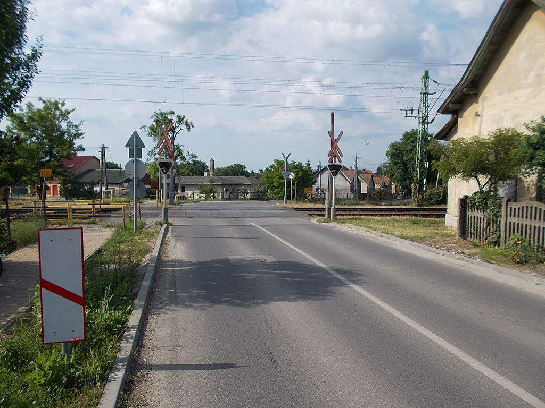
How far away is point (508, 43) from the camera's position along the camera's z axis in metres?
15.1

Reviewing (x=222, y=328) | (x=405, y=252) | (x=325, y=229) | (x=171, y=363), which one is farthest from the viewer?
(x=325, y=229)

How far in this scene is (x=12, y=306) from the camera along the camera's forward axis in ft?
22.0

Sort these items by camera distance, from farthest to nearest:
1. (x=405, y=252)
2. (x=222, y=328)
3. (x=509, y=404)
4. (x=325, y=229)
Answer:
(x=325, y=229), (x=405, y=252), (x=222, y=328), (x=509, y=404)

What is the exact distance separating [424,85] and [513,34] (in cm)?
2457

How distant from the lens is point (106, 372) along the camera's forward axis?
13.9 ft

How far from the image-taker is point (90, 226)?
19.5 m

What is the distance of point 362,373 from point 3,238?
829 cm

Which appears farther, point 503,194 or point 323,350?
point 503,194

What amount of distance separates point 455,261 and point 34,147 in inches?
1312

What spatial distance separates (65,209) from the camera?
1098 inches

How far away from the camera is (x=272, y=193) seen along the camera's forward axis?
56312mm

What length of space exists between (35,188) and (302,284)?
4784 cm

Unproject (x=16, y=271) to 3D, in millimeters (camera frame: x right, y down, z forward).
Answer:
(-5365, 1412, 9211)

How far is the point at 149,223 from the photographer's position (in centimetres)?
2130

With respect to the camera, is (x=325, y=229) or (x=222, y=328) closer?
(x=222, y=328)

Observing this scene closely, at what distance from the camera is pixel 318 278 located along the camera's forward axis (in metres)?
8.95

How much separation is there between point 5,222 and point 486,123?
15.8 m

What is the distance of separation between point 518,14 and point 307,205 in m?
25.3

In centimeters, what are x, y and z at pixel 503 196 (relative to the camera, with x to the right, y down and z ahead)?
(716, -22, 1362)

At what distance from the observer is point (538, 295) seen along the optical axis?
7824 mm

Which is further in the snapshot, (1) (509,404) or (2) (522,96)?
(2) (522,96)

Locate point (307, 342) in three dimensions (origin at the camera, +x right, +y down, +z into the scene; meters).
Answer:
(0.43, 1.70, 5.38)
